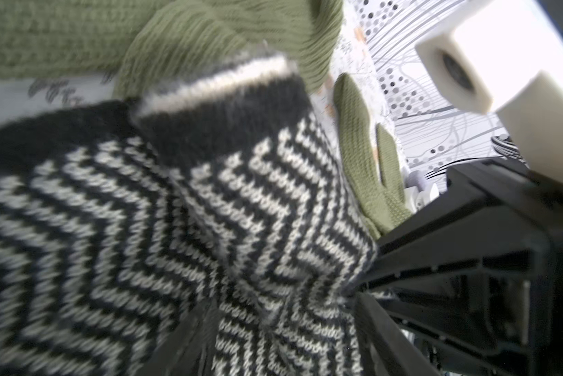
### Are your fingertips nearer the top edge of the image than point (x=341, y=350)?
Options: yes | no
yes

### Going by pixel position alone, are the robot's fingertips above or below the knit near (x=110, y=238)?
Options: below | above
below

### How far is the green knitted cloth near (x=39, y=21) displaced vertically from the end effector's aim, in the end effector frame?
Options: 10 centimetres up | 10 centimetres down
10 centimetres up

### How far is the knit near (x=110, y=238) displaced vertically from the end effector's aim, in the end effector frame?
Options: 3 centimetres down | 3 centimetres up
3 centimetres up

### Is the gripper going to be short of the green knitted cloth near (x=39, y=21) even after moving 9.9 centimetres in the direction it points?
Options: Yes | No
No

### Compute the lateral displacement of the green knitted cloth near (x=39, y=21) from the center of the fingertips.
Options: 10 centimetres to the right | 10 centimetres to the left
10 centimetres to the left

